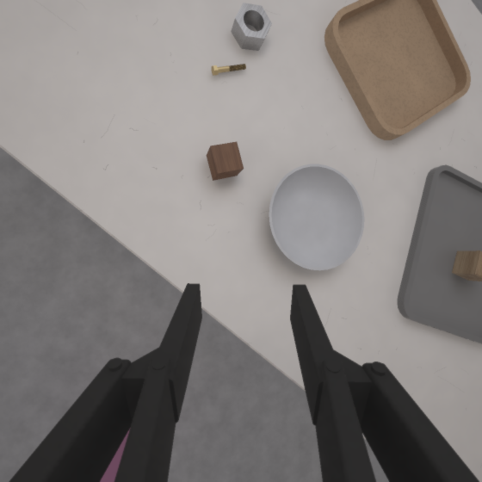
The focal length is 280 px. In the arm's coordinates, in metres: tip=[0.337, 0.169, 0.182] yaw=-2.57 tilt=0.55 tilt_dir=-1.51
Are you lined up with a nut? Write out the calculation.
Nut: at (254, 20)
Spot straight below the gripper: (203, 276)
Offset right in the image ~ 0.055 m
Offset up in the image ~ 0.302 m
Image right, in the arm's axes = (cos(yaw), sin(yaw)) = (cos(-2.57), sin(-2.57)) = (-0.841, -0.541)
Image up, in the arm's axes = (-sin(yaw), cos(yaw)) = (0.541, -0.841)
Move = offset right * image right + offset up * image up = 0.055 * (-0.841, -0.541) + 0.302 * (0.541, -0.841) = (0.117, -0.284) m
Goal = tip + move = (0.337, 0.169) + (0.117, -0.284) = (0.454, -0.115) m
Length of the move = sqrt(0.117**2 + (-0.284)**2) = 0.307 m
Lined up (within 0.02 m)? 0.307 >= 0.02, so no
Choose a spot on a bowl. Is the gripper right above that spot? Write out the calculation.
Bowl: at (317, 217)
Spot straight below the gripper: (203, 276)
Offset right in the image ~ 0.139 m
Offset up in the image ~ 0.072 m
Image right, in the arm's axes = (cos(yaw), sin(yaw)) = (cos(-2.57), sin(-2.57)) = (-0.841, -0.541)
Image up, in the arm's axes = (-sin(yaw), cos(yaw)) = (0.541, -0.841)
Move = offset right * image right + offset up * image up = 0.139 * (-0.841, -0.541) + 0.072 * (0.541, -0.841) = (-0.078, -0.136) m
Goal = tip + move = (0.337, 0.169) + (-0.078, -0.136) = (0.259, 0.033) m
Length of the move = sqrt((-0.078)**2 + (-0.136)**2) = 0.157 m
Lined up (within 0.02 m)? 0.157 >= 0.02, so no
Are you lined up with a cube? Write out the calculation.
Cube: at (225, 160)
Spot straight below the gripper: (203, 276)
Offset right in the image ~ 0.017 m
Offset up in the image ~ 0.124 m
Image right, in the arm's axes = (cos(yaw), sin(yaw)) = (cos(-2.57), sin(-2.57)) = (-0.841, -0.541)
Image up, in the arm's axes = (-sin(yaw), cos(yaw)) = (0.541, -0.841)
Move = offset right * image right + offset up * image up = 0.017 * (-0.841, -0.541) + 0.124 * (0.541, -0.841) = (0.053, -0.113) m
Goal = tip + move = (0.337, 0.169) + (0.053, -0.113) = (0.390, 0.056) m
Length of the move = sqrt(0.053**2 + (-0.113)**2) = 0.125 m
Lined up (within 0.02 m)? 0.125 >= 0.02, so no
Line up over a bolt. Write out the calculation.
Bolt: at (227, 69)
Spot straight below the gripper: (203, 276)
Offset right in the image ~ 0.024 m
Offset up in the image ~ 0.238 m
Image right, in the arm's axes = (cos(yaw), sin(yaw)) = (cos(-2.57), sin(-2.57)) = (-0.841, -0.541)
Image up, in the arm's axes = (-sin(yaw), cos(yaw)) = (0.541, -0.841)
Move = offset right * image right + offset up * image up = 0.024 * (-0.841, -0.541) + 0.238 * (0.541, -0.841) = (0.109, -0.213) m
Goal = tip + move = (0.337, 0.169) + (0.109, -0.213) = (0.446, -0.044) m
Length of the move = sqrt(0.109**2 + (-0.213)**2) = 0.239 m
Lined up already (within 0.02 m)? 0.239 >= 0.02, so no
